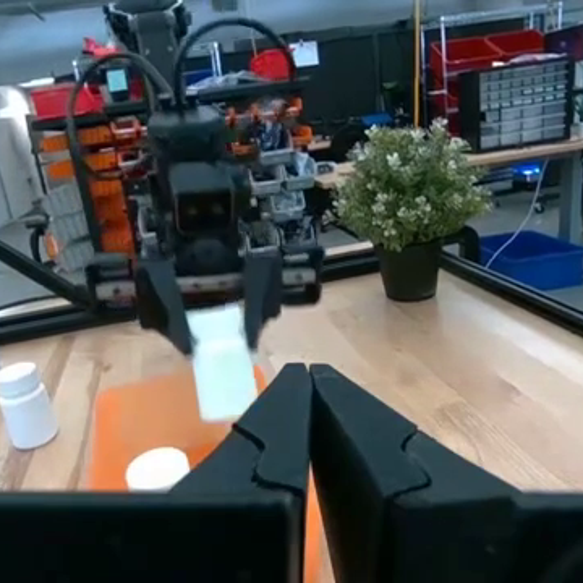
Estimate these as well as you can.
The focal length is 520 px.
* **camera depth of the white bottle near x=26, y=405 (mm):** 479
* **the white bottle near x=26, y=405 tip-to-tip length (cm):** 8.0
